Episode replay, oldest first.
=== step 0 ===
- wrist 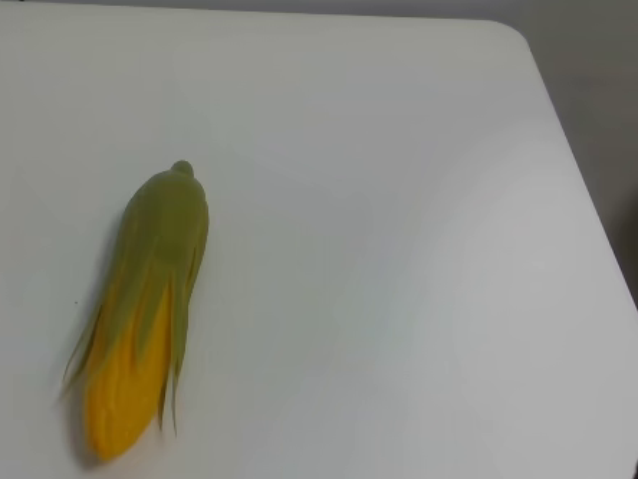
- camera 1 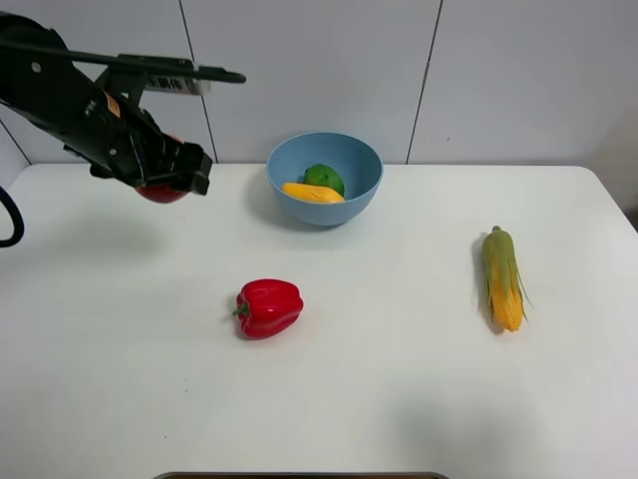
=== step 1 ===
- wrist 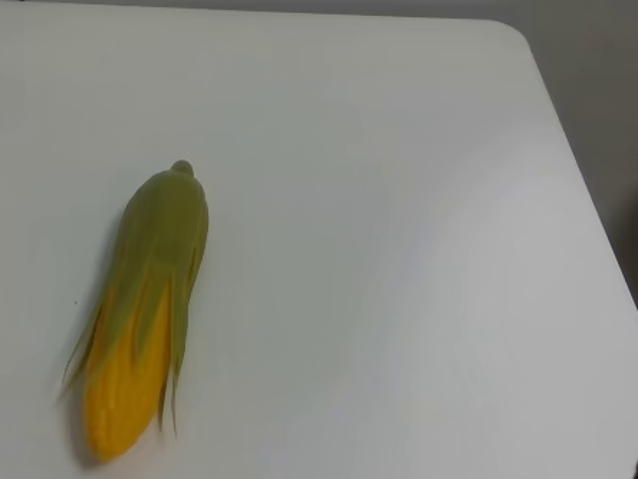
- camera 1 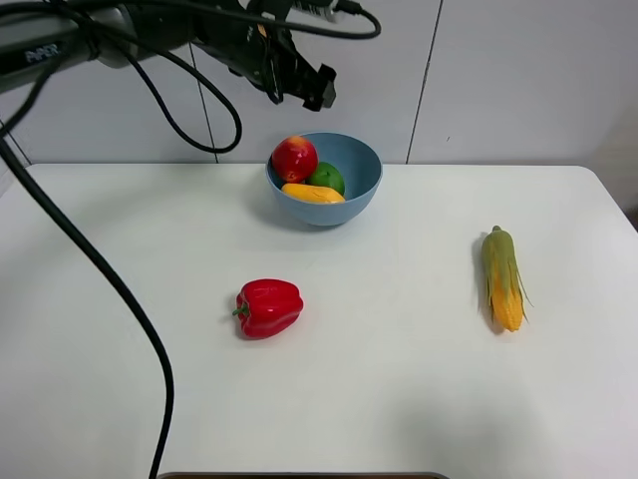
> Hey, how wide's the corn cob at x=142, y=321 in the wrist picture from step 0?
about 5 centimetres
